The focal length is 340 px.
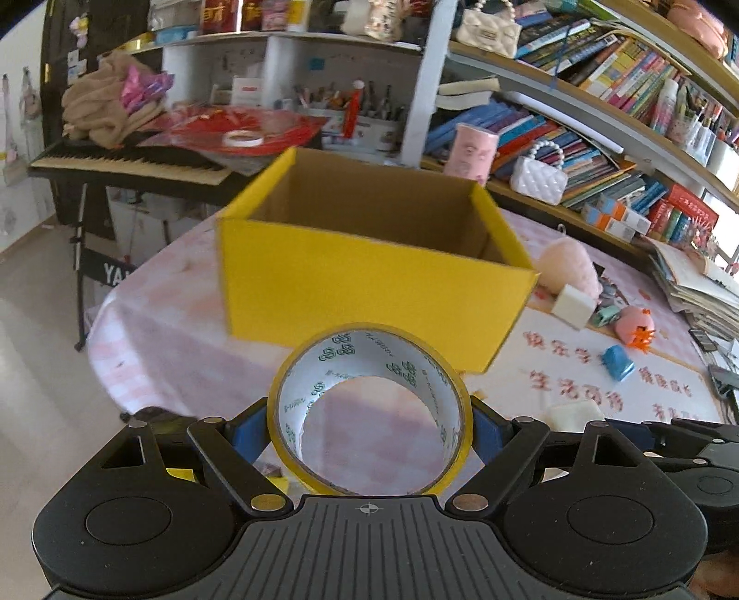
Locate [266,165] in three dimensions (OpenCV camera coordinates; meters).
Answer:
(-0.187, -0.273, 0.554)

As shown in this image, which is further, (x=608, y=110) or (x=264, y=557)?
(x=608, y=110)

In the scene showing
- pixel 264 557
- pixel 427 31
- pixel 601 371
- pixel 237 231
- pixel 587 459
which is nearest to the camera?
pixel 264 557

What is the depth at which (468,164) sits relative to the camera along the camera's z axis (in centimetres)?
57.8

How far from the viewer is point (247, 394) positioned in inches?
12.26

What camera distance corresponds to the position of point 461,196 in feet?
1.396

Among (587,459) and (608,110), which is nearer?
(587,459)

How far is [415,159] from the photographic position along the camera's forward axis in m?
0.717

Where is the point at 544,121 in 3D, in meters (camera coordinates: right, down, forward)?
(0.408, -0.464, 0.639)

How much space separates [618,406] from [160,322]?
0.509 metres

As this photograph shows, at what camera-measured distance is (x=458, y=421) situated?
12.4 cm

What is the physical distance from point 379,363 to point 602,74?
0.862 metres

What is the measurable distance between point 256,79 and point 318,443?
0.929 m

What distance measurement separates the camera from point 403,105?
83.6cm

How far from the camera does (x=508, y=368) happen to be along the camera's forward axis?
13.15 inches

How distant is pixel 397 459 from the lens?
0.306 m

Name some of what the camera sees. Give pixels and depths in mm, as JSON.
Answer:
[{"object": "keyboard", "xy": [129, 161], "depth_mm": 587}, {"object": "open yellow cardboard box", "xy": [370, 296], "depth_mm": 265}]

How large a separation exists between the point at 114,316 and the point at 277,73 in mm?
793
